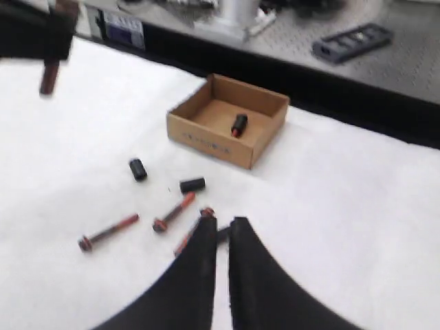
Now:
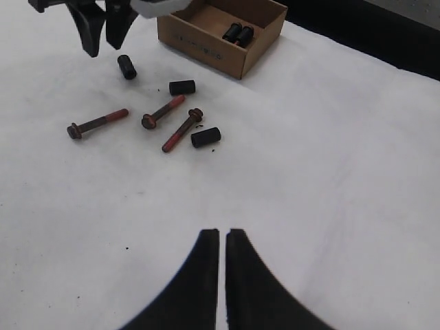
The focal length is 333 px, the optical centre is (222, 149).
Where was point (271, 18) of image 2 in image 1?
[275, 109]
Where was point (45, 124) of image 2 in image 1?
[56, 237]
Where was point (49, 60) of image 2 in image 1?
[63, 170]
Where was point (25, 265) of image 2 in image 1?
out of view
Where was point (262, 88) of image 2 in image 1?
[273, 177]
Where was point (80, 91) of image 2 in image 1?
[92, 199]
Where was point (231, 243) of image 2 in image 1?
on the gripper
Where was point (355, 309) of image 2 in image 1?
out of view
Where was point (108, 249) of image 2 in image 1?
out of view
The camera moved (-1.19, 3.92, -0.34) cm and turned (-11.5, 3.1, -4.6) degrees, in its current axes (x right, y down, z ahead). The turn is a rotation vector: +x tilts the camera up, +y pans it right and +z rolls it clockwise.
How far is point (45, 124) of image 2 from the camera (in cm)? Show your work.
In image 1: (56, 237)
Lens distortion: small
Corrected for the turn = (56, 237) rotated by (11.5, -3.1, 4.6) degrees = (34, 156)
Shift in y = 156 − 124 = 32 px
Pixels from centre = 156 − 149 = 7 px
Depth = (focal length × move down − pixels from centre × move ahead) ÷ shift = (333 × 3.92 − 7 × (-0.34)) ÷ 32 = (1305.36 − (-2.38)) ÷ 32 = 1307.74 ÷ 32 = 40.9 cm
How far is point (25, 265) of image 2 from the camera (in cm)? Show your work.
In image 1: out of view, so can't triangulate
Depth by eye ≈ 31.6 cm
